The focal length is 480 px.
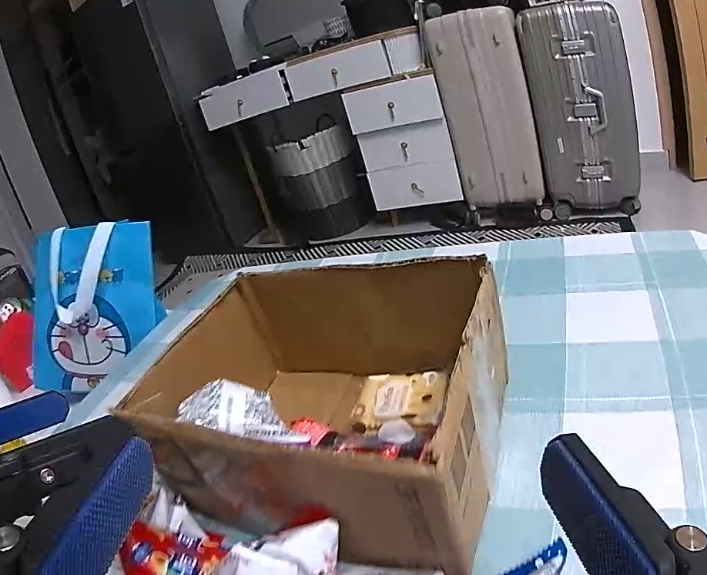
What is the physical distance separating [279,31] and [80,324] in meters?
2.023

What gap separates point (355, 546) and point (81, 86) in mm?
2866

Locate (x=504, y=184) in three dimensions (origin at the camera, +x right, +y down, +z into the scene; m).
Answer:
(0.561, -0.386, 1.679)

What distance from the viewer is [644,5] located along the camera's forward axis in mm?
1481

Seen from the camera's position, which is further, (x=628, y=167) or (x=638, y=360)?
(x=628, y=167)

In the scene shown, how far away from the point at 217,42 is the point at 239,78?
59.0cm

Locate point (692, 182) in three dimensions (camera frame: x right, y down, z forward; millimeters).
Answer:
(1460, -469, 1621)

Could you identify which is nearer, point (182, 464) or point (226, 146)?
point (182, 464)

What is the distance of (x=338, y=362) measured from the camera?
0.356 meters

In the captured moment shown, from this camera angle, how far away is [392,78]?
1660 millimetres

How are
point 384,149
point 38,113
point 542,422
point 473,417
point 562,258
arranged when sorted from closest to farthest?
point 473,417, point 542,422, point 562,258, point 384,149, point 38,113

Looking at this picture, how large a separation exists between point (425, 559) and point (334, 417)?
150 mm

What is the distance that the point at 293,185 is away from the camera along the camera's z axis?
6.641 ft

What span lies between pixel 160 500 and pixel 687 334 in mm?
377

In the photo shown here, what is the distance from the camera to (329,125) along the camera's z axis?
2.075m

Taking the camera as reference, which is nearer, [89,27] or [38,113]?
[89,27]

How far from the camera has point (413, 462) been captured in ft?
0.502

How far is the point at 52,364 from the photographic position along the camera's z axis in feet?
1.908

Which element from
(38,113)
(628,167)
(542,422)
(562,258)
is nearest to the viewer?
(542,422)

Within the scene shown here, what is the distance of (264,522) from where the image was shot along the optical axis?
23.0cm

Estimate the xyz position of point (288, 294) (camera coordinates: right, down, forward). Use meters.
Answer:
(-0.047, 0.005, 0.338)

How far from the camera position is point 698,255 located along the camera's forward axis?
370 mm

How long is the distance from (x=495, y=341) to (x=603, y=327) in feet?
0.460
